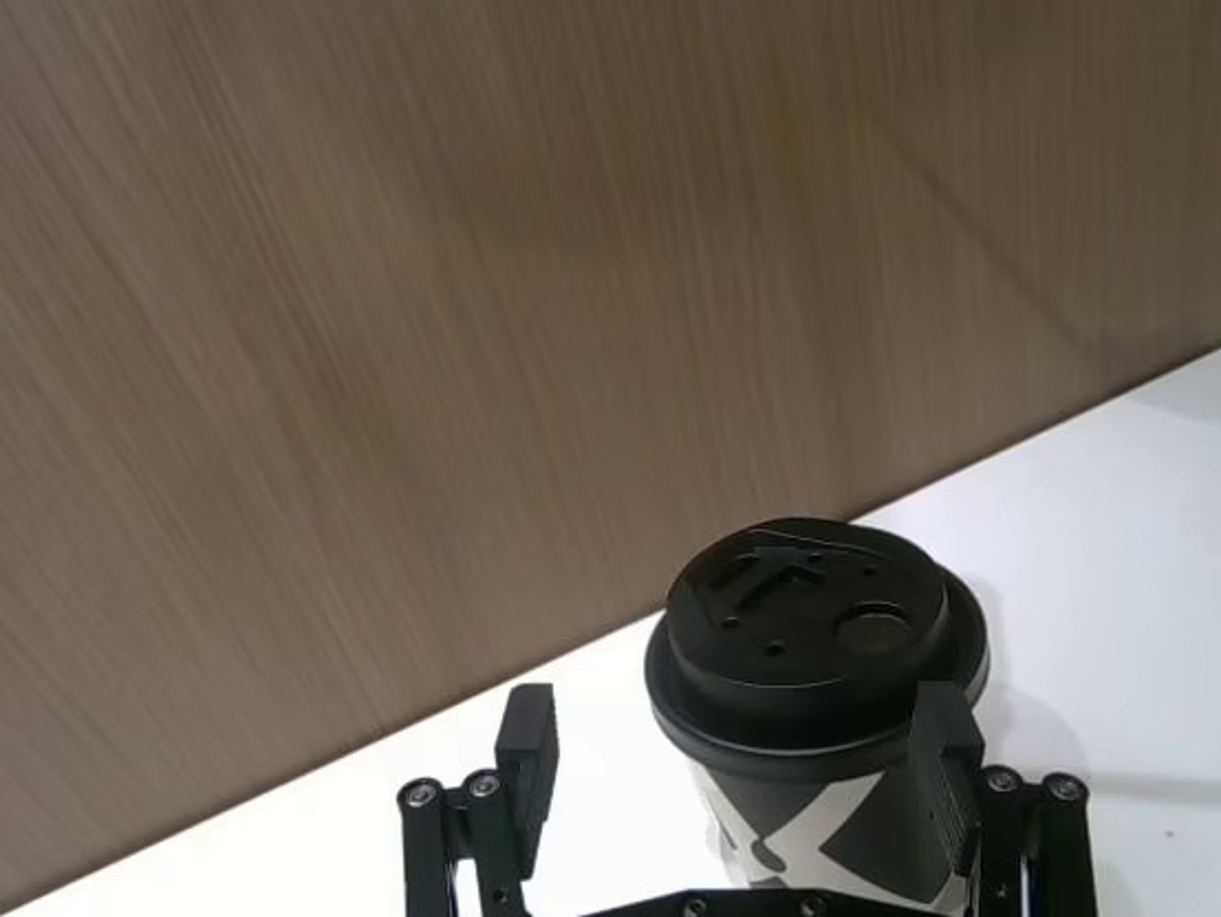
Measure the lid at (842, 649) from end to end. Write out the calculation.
Actual span ≈ 8.6 cm
Opposite edges: (649, 649), (986, 649)
Span in pixels = 986 − 649 = 337 px
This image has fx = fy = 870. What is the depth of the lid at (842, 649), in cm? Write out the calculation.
Depth = focal length × actual span / span in pixels = 870 × 8.6 / 337 = 22.2 cm
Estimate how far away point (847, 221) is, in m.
0.39
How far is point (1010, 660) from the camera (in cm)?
34.0
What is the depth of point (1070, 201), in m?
0.45
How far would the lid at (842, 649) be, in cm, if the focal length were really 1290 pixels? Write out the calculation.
Depth = focal length × actual span / span in pixels = 1290 × 8.6 / 337 = 32.9 cm
